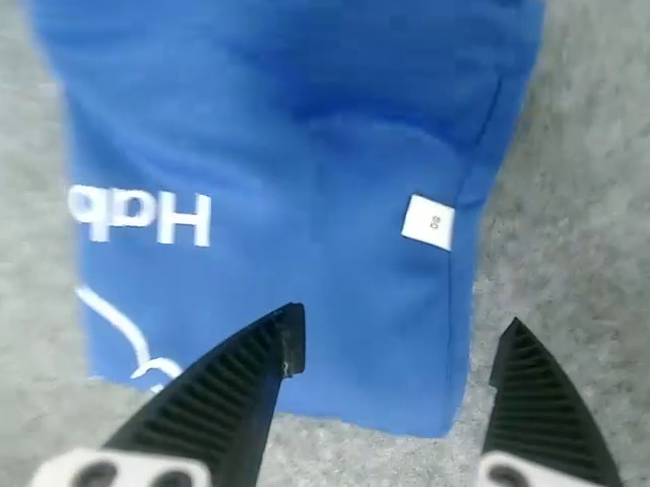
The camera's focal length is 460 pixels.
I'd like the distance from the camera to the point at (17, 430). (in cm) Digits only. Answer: 23.0
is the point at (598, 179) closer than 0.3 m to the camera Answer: Yes.
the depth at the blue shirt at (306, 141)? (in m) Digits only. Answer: 0.172
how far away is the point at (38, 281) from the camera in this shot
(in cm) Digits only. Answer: 20.6
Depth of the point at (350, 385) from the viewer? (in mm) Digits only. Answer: 194
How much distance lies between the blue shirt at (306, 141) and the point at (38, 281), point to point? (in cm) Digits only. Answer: 13.9
